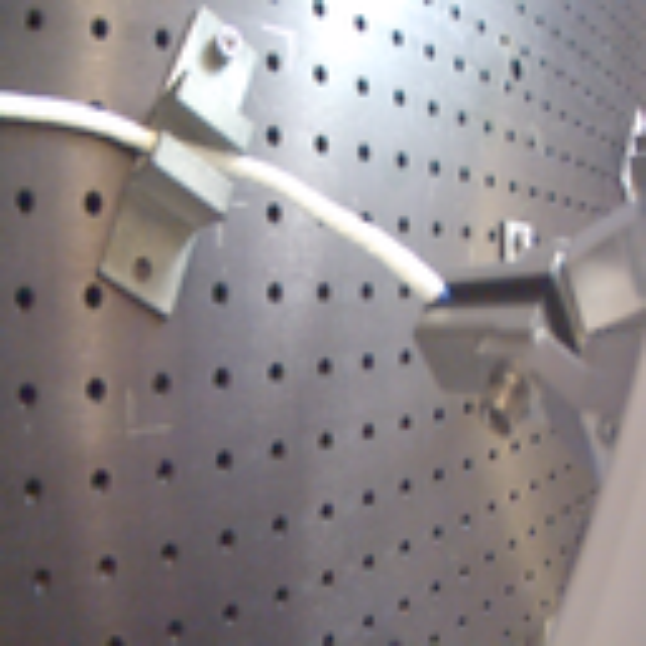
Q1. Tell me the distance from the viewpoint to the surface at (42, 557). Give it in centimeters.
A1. The depth is 15.7 centimeters.

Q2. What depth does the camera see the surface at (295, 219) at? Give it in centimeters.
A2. Roughly 21.6 centimeters.

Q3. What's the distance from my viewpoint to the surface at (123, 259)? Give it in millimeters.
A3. Its depth is about 170 millimeters.

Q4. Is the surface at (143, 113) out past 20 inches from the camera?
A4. No

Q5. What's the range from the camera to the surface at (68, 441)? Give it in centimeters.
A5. Roughly 16.3 centimeters from the viewpoint.

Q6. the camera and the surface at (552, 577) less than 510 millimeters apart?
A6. Yes

